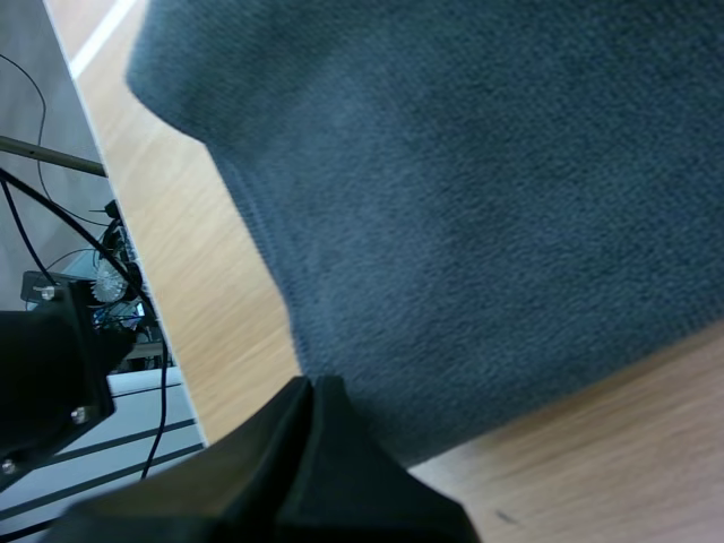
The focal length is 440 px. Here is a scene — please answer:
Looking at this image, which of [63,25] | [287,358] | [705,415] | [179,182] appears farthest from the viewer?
[63,25]

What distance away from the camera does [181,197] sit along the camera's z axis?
19.1 cm

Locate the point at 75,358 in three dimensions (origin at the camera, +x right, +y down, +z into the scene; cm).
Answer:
(-16.1, 4.5, 23.9)

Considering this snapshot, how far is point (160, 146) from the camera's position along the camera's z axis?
19.9 cm

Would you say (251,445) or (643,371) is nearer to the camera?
(251,445)

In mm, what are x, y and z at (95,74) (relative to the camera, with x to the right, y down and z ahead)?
(-142, -105, 226)

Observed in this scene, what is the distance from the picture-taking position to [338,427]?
0.280 ft

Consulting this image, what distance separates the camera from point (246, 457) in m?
0.07

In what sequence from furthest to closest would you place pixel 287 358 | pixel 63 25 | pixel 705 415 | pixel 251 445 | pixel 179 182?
pixel 63 25 > pixel 179 182 > pixel 287 358 > pixel 705 415 > pixel 251 445

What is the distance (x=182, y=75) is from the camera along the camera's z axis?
126mm

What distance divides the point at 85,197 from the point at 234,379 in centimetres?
167.6

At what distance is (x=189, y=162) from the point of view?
19.0 centimetres

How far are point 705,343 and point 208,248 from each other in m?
0.17

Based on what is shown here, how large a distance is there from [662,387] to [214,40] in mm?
149

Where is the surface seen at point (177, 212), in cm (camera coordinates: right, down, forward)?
(-8.4, -2.8, 19.2)

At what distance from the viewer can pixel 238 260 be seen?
17.4 centimetres

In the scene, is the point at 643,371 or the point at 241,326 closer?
the point at 643,371

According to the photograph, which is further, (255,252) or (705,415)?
(255,252)

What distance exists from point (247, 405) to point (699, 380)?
0.470 feet

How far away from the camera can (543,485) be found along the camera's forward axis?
119 millimetres

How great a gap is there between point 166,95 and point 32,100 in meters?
2.13

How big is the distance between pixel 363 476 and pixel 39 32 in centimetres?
232.7

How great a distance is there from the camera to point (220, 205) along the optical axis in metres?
0.18
